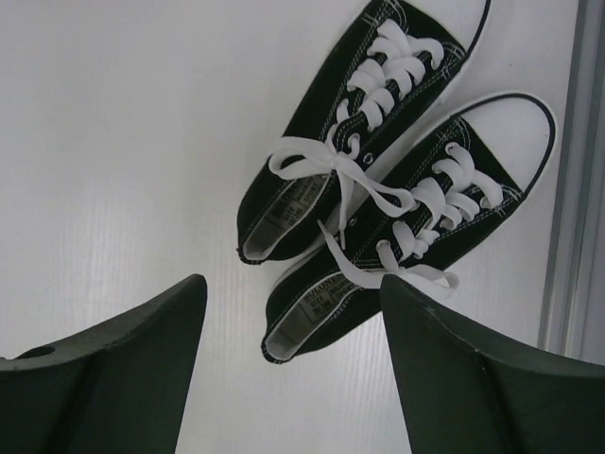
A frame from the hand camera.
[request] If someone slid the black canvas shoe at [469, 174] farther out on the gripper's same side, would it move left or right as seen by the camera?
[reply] Right.
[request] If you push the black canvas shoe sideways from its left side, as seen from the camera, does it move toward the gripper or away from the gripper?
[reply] Away from the gripper.
